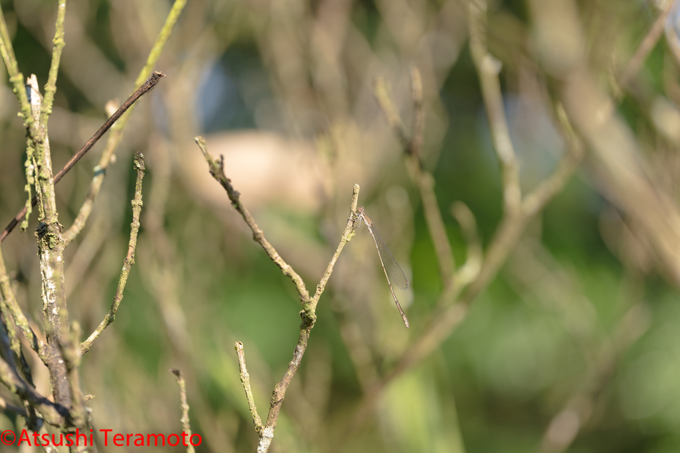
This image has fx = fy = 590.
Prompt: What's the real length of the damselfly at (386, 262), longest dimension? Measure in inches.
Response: 1.5 in

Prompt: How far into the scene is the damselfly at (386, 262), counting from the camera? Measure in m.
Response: 0.183 m

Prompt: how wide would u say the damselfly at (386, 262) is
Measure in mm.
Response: 5 mm

